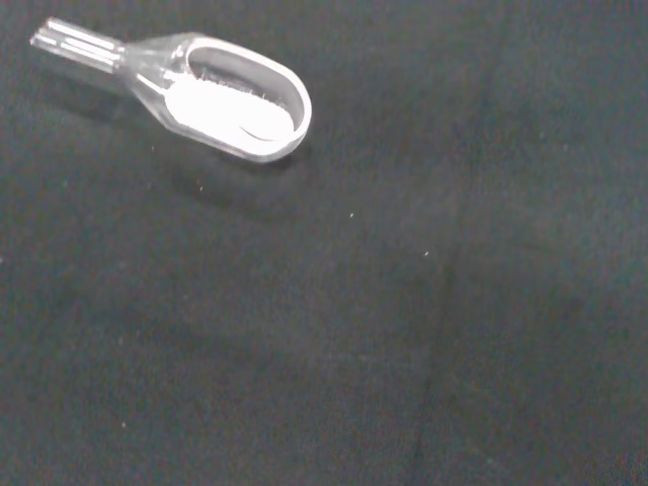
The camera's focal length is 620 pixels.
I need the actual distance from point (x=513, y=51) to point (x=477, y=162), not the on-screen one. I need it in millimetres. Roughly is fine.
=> 62 millimeters
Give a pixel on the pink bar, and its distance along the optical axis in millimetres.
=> I don't see any pink bar in this image.
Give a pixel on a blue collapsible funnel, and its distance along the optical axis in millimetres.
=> I can't spot any blue collapsible funnel.
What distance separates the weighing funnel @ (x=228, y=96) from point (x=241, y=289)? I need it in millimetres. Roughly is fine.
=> 72 millimeters
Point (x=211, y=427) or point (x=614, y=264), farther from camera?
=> Point (x=614, y=264)
